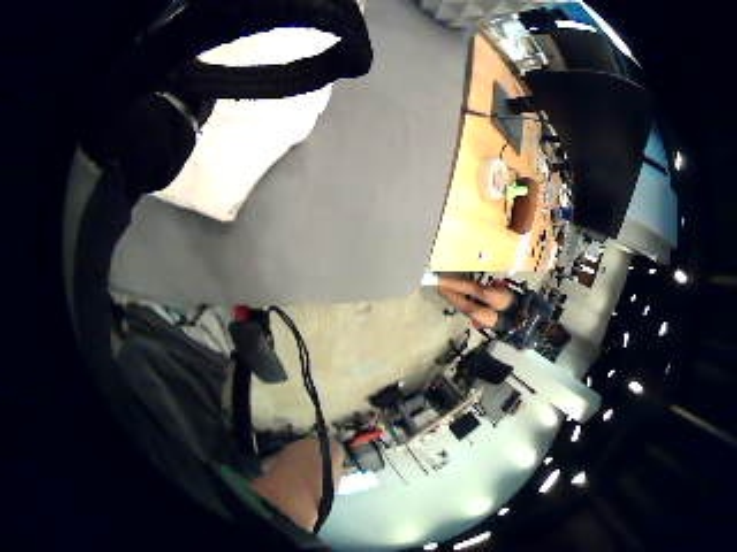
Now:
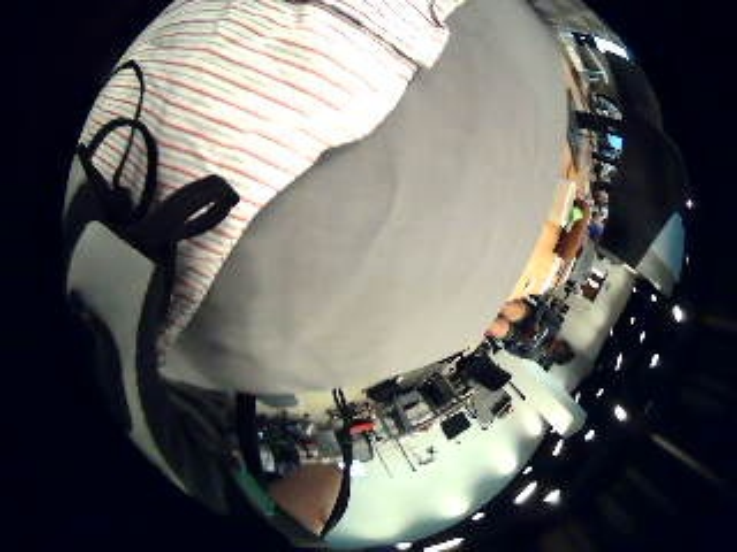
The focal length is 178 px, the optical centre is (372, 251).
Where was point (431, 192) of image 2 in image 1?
[320, 175]
